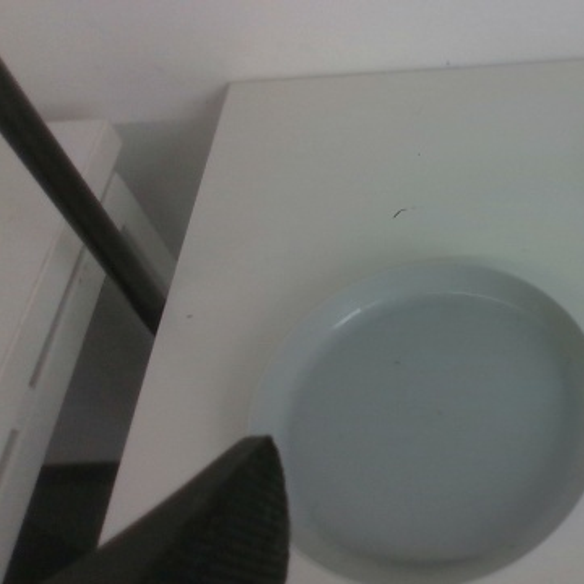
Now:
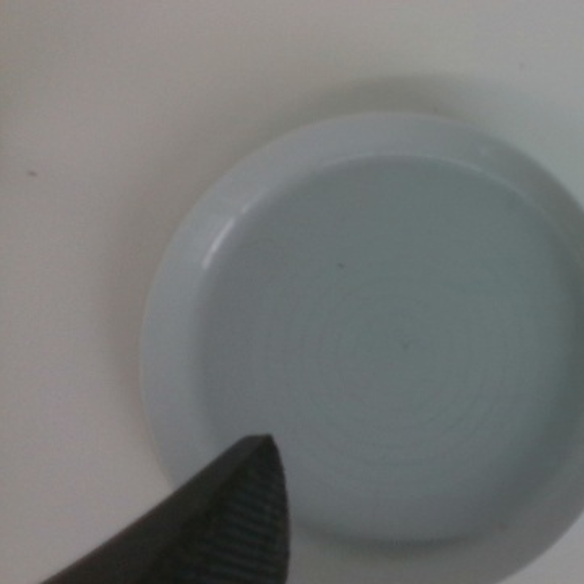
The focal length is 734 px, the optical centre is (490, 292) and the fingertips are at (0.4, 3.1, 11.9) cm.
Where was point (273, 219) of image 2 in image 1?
[351, 337]
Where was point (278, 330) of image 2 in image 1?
[348, 406]
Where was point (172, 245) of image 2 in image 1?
[281, 346]
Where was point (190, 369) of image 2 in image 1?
[282, 428]
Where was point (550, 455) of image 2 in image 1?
[546, 488]
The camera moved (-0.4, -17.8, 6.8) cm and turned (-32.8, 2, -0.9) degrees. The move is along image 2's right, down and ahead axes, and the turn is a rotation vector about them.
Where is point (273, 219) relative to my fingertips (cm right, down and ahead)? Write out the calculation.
Same point in image 1: (351, 337)
Lens distortion: small
Without the rotation = (351, 337) rotated by (32.8, -2, 0.9) degrees = (304, -124)
Parallax in y = -124 − 219 = -343 px
Pixels from centre = -124 − 292 = -416 px
Depth = (focal length × move down − pixels from centre × move ahead) ÷ parallax = (734 × (-17.8) − (-416) × 6.8) ÷ (-343) = (-13065.2 − (-2828.8)) ÷ (-343) = -10236.4 ÷ (-343) = 29.8 cm
Right of the camera = (x − centre x) × depth ÷ focal length = (273 − 490) × 29.8 ÷ 734 = -8.8 cm
Down from the camera = (y − centre y) × depth ÷ focal length = (219 − 292) × 29.8 ÷ 734 = -3.0 cm
From the fingertips = (right, down, depth) − fingertips = (-8.8, -3.0, 29.8) − (0.4, 3.1, 11.9) = (-9.2, -6.1, 17.9) cm
Between the fingers? no
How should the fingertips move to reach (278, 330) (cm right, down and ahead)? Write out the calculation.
Same point in image 1: (348, 406)
Lens distortion: small
Without the rotation = (348, 406) rotated by (32.8, -2, 0.9) degrees = (309, -38)
Parallax in y = -38 − 330 = -368 px
Pixels from centre = -38 − 292 = -330 px
Depth = (focal length × move down − pixels from centre × move ahead) ÷ parallax = (734 × (-17.8) − (-330) × 6.8) ÷ (-368) = (-13065.2 − (-2244)) ÷ (-368) = -10821.2 ÷ (-368) = 29.4 cm
Right of the camera = (x − centre x) × depth ÷ focal length = (278 − 490) × 29.4 ÷ 734 = -8.5 cm
Down from the camera = (y − centre y) × depth ÷ focal length = (330 − 292) × 29.4 ÷ 734 = 1.5 cm
From the fingertips = (right, down, depth) − fingertips = (-8.5, 1.5, 29.4) − (0.4, 3.1, 11.9) = (-8.9, -1.6, 17.5) cm
Between the fingers? no
